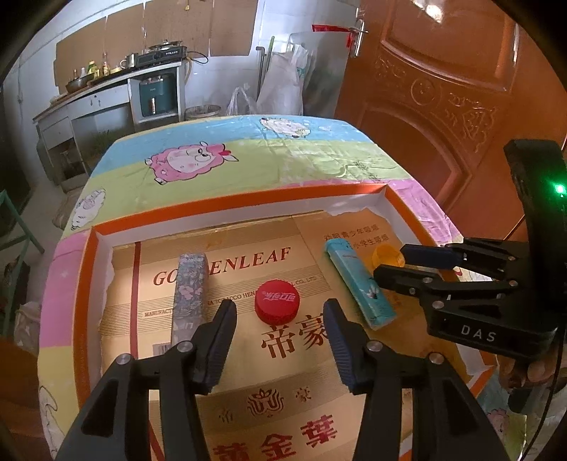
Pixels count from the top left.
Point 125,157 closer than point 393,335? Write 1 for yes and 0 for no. 0
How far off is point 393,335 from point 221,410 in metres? 0.133 m.
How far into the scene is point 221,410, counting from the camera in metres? 0.099 m.
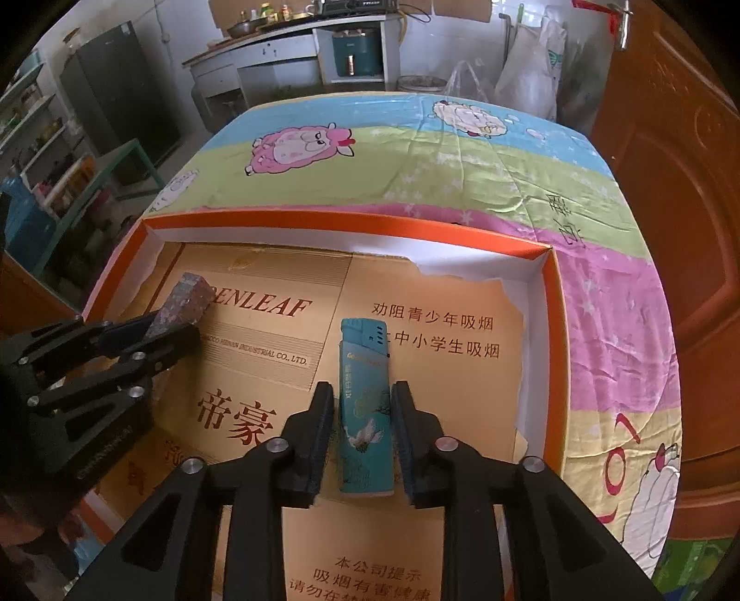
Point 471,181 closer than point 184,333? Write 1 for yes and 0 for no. 0
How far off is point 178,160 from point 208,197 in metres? 2.233 m.
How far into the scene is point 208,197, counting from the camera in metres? 0.230 m.
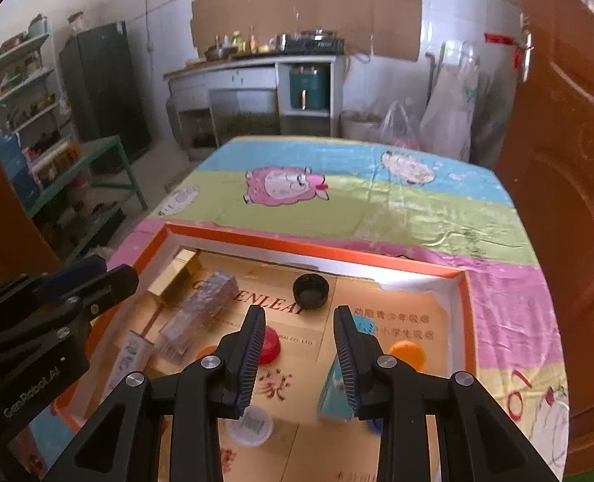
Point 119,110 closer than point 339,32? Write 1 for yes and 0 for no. 0
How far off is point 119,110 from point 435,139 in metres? 2.584 m.
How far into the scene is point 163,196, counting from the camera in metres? 1.565 m.
